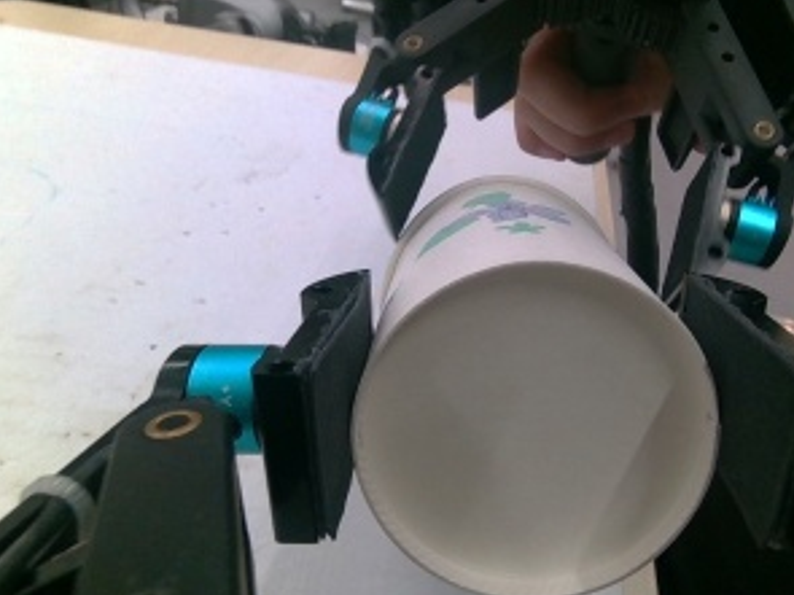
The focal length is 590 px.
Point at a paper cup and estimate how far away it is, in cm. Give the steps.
Location: (534, 399)
Edge pixels: (377, 520), (647, 290)
Apparent size = √((647 − 377)² + (520 − 290)²) = 355 px
True size ≈ 5.1 cm
Depth = focal length × true size / apparent size = 590 × 5.1 / 355 = 8.5 cm
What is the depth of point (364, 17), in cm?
243.9
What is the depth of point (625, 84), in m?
0.21
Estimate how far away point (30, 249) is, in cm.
28.3
